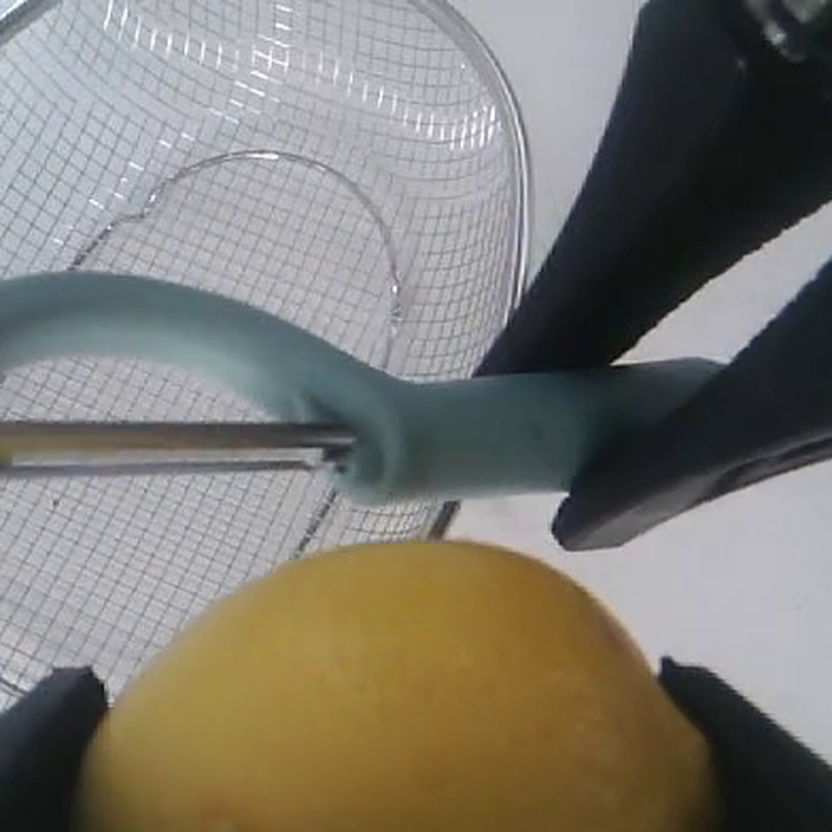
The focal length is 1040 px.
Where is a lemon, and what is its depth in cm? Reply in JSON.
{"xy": [404, 786], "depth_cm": 8.6}
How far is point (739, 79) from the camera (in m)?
0.142
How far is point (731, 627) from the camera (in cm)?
32.7
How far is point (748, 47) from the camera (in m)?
0.141
